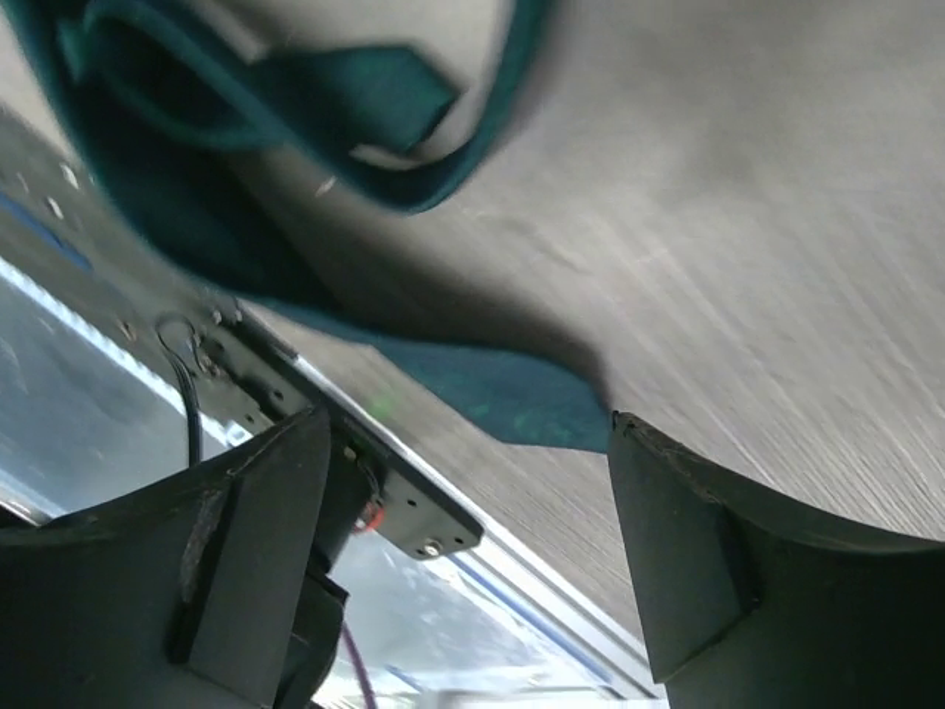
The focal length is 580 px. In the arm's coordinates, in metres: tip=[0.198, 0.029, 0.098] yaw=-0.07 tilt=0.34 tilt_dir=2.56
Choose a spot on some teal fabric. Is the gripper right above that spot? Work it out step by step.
Teal fabric: at (152, 96)
Going straight down, the gripper lands at: (538, 251)
Offset right in the picture ≈ -0.128 m
Offset up in the picture ≈ 0.051 m
Picture right, in the arm's axes = (cos(yaw), sin(yaw)) = (cos(-0.07), sin(-0.07)) = (0.998, -0.070)
Picture up, in the arm's axes = (-sin(yaw), cos(yaw)) = (0.070, 0.998)
Move = offset right * picture right + offset up * picture up = -0.128 * (0.998, -0.070) + 0.051 * (0.070, 0.998) = (-0.124, 0.060) m
Goal = tip + move = (0.198, 0.029) + (-0.124, 0.060) = (0.074, 0.089) m
Distance to move = sqrt((-0.124)^2 + 0.060^2) = 0.138 m
Lined up (within 0.02 m)? 0.138 >= 0.02, so no
